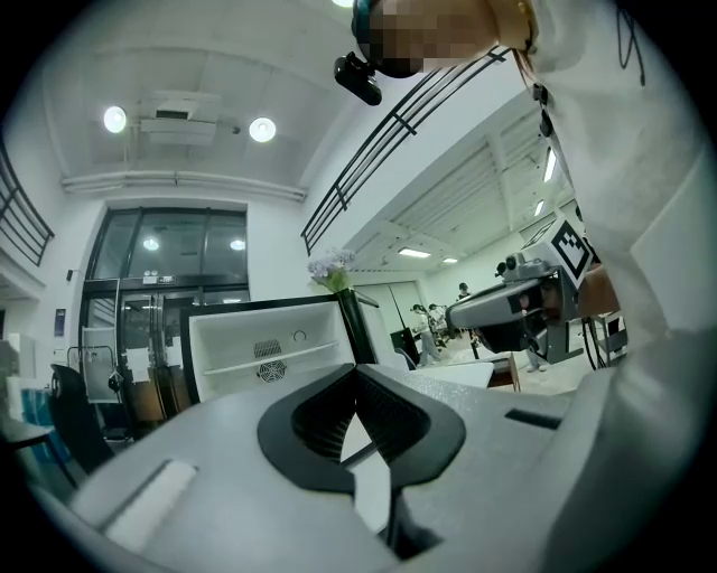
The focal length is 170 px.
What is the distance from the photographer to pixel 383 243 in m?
3.128

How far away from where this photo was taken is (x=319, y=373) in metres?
0.092

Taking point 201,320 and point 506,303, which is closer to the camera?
point 506,303

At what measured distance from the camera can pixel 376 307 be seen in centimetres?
80.8

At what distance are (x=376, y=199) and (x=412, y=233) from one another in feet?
4.168

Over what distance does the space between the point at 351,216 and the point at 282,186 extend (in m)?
2.372

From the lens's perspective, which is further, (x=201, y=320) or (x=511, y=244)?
(x=511, y=244)

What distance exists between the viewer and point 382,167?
208.2cm

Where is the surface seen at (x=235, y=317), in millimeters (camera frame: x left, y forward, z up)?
(279, 336, -76)

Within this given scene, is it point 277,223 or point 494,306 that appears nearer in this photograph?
point 494,306

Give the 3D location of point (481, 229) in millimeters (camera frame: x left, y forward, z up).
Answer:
(-3314, 3788, 1453)

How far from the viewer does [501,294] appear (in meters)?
0.135

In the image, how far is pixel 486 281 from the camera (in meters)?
4.749

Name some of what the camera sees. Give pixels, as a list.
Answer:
- shelf (241, 364)

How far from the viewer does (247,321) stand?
39.0cm

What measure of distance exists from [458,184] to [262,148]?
3.936 meters

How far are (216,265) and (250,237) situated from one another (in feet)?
2.898

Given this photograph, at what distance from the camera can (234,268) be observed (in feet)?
9.700
